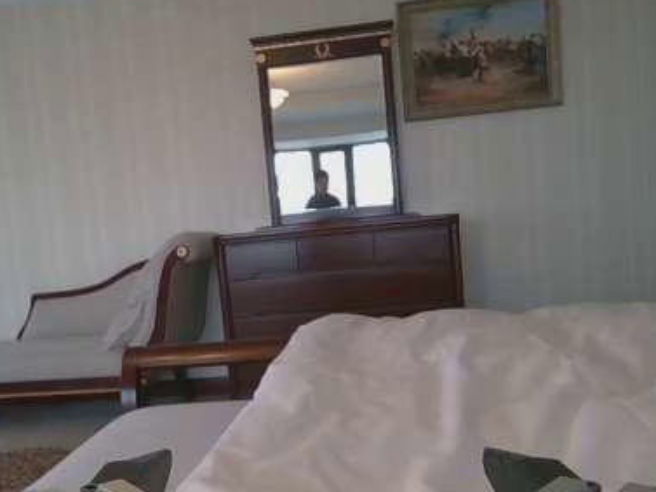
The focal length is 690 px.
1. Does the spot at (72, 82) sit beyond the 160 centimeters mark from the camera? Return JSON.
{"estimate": true}
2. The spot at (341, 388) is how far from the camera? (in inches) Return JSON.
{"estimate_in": 38.1}
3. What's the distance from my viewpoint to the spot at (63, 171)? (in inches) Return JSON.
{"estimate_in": 150.7}
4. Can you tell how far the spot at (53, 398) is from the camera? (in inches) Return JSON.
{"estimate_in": 127.4}
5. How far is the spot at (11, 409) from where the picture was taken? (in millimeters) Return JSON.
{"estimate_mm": 3664}
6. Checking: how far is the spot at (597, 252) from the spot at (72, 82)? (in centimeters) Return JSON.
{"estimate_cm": 298.6}
